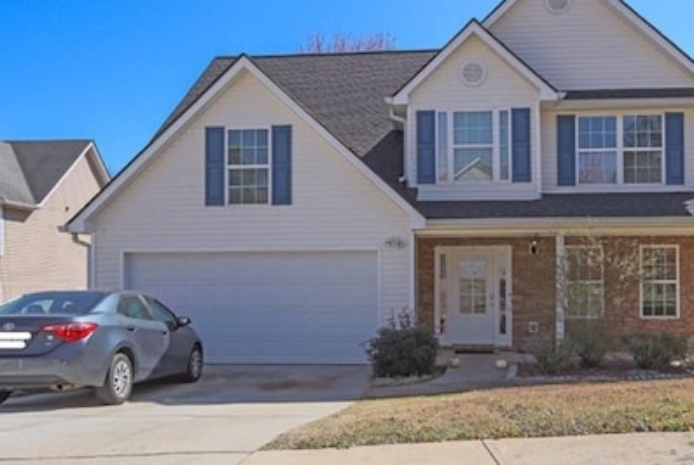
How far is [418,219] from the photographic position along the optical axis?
13.3m

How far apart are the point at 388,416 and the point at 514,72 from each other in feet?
30.9

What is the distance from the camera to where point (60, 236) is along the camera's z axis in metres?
27.4

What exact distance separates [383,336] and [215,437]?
5080 millimetres

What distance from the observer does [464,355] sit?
14402 millimetres

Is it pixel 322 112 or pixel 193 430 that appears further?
pixel 322 112

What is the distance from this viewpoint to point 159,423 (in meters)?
7.82

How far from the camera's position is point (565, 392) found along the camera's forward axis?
867 centimetres

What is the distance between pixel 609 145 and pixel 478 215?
368 cm

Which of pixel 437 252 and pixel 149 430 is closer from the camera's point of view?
pixel 149 430

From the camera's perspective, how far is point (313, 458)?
577 cm

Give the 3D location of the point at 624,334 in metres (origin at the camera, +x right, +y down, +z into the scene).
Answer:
(5.16, 1.89, 12.60)

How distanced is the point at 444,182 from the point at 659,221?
173 inches

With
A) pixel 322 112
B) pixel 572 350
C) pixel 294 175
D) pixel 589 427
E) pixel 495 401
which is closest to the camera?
pixel 589 427

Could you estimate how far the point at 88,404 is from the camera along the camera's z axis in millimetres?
9543

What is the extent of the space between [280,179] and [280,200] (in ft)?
1.40

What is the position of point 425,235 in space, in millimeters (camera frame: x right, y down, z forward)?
(1705, 62, 15083)

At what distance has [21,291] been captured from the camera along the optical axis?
972 inches

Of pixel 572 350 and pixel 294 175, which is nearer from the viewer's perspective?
pixel 572 350

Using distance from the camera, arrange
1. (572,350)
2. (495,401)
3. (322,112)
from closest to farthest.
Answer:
(495,401) → (572,350) → (322,112)

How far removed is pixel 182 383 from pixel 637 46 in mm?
11782

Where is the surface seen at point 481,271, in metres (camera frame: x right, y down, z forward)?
(3.01, 0.88, 15.46)

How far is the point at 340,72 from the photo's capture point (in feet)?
61.9
